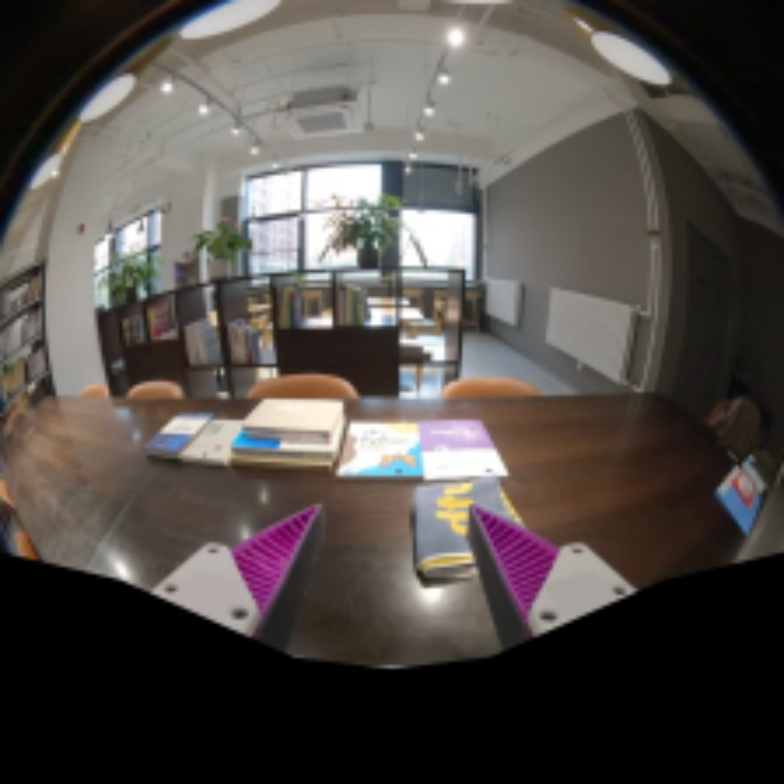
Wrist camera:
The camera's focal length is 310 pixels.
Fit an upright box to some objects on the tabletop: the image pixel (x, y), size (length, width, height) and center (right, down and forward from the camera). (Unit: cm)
black and yellow book: [442, 547]; [20.0, 16.2, 5.6]; [13.4, 23.1, 46.7] cm

